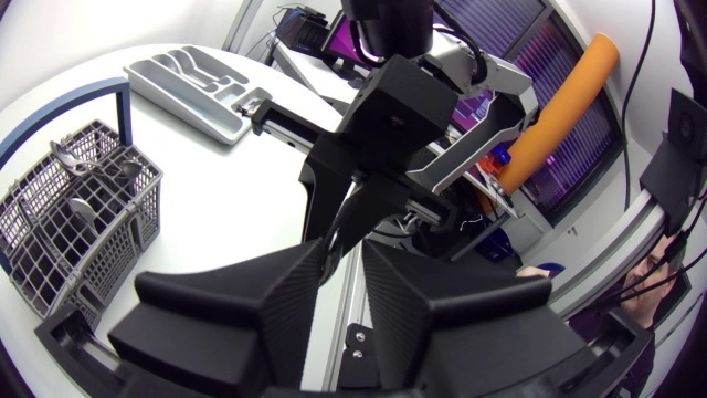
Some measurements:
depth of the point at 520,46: 1.78 meters
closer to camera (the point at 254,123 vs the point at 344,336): The point at 254,123
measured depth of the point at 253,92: 0.63 meters
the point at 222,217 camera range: 0.37 meters
